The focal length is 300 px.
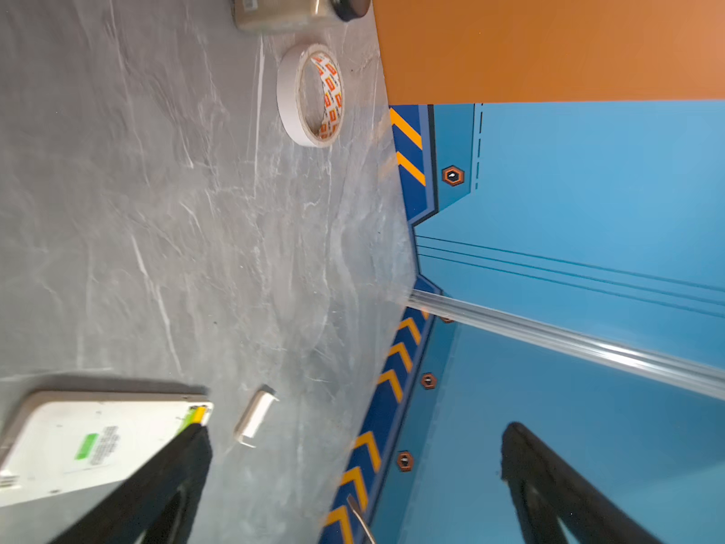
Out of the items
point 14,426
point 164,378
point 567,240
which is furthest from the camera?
point 567,240

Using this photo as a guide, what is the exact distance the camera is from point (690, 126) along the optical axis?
0.39 meters

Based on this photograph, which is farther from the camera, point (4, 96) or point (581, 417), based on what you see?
point (581, 417)

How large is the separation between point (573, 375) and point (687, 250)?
1.274ft

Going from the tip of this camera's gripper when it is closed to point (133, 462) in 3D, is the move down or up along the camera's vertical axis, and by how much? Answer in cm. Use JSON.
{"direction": "down", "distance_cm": 8.5}

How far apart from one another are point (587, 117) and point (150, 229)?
539 millimetres

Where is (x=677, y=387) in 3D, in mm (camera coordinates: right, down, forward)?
(735, 252, 730)

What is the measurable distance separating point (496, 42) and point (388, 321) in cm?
55.6

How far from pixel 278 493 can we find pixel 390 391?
45.9 cm

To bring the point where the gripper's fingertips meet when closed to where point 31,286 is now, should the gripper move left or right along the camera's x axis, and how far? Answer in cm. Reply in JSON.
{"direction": "left", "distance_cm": 18.5}

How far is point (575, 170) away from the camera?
1.607 feet

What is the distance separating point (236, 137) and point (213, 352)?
0.19 m

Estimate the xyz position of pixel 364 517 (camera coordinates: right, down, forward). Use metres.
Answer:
(0.004, 0.544, 0.731)

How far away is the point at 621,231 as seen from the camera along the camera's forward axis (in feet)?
1.77

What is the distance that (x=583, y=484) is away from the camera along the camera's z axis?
0.07m

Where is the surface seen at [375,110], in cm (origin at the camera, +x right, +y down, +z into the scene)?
(2.0, -24.3, 48.8)

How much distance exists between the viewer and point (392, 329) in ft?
2.67

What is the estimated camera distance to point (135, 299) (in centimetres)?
22.0

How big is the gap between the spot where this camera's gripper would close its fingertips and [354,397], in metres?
0.60

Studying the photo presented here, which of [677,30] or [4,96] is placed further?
[677,30]

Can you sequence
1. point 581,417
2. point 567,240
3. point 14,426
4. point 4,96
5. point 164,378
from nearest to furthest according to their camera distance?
point 4,96 < point 14,426 < point 164,378 < point 567,240 < point 581,417

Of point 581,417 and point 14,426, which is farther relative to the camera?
point 581,417

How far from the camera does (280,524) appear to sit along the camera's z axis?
0.48 meters

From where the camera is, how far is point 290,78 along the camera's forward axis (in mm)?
288

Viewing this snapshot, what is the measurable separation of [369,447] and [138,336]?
0.72 meters

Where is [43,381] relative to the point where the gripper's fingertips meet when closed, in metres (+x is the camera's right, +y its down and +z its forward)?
(-0.193, 0.013, 0.089)

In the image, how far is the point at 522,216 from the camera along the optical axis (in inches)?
23.69
